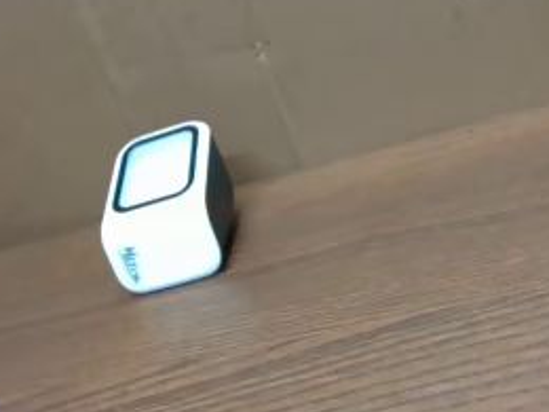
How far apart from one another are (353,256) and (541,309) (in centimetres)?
15.3

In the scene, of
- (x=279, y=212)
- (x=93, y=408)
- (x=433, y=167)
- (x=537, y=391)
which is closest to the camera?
(x=537, y=391)

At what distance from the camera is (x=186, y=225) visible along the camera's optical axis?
0.523 meters

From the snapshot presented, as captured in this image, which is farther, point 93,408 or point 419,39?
point 419,39

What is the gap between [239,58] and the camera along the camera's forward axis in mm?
624

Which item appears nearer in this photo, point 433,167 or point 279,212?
point 433,167

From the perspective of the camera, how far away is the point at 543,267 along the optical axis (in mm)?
395

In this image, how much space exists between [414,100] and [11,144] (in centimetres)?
41.6

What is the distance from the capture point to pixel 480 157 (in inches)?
21.33

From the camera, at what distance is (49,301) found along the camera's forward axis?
2.010 feet

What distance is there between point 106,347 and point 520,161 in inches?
13.24

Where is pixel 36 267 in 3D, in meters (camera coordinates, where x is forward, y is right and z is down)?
(0.691, -0.229, 0.059)

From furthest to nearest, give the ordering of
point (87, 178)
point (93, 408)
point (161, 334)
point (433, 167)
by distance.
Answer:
point (87, 178) > point (433, 167) > point (161, 334) > point (93, 408)

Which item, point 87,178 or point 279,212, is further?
point 87,178

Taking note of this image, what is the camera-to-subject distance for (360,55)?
1.965 ft

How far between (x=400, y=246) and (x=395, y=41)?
20.3cm

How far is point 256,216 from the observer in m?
0.604

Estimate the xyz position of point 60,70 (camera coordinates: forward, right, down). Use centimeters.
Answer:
(67.1, -20.4, -13.0)

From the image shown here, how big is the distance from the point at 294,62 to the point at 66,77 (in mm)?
226

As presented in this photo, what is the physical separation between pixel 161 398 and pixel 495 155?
0.310 meters

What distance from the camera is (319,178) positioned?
0.625 m

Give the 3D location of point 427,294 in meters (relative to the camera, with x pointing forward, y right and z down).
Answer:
(0.416, 0.095, 0.054)

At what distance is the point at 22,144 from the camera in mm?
726
